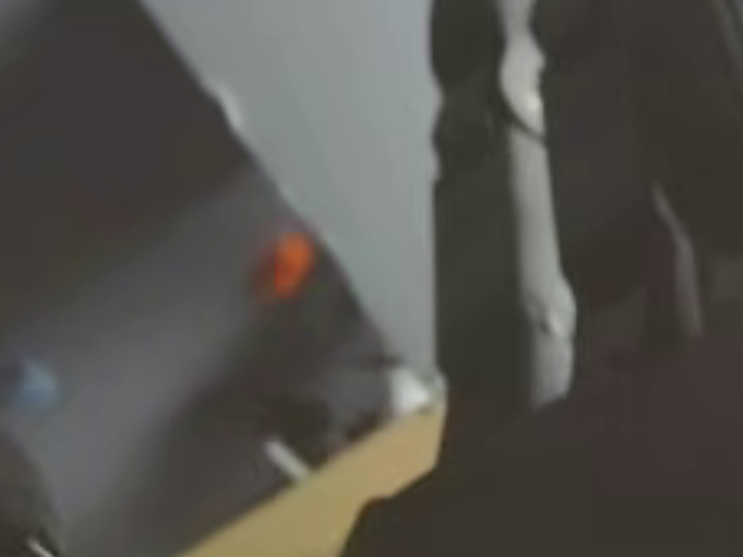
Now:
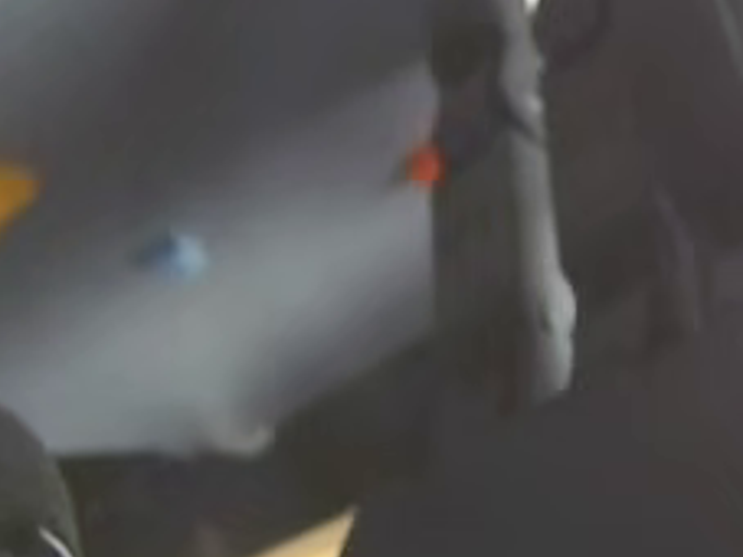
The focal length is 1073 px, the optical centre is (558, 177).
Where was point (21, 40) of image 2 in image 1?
out of view
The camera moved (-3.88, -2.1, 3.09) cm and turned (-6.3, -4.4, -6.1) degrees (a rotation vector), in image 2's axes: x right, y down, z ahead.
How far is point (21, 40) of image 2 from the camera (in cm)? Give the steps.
Same point in image 1: out of view, so can't triangulate
Depth by eye: about 30.4 cm
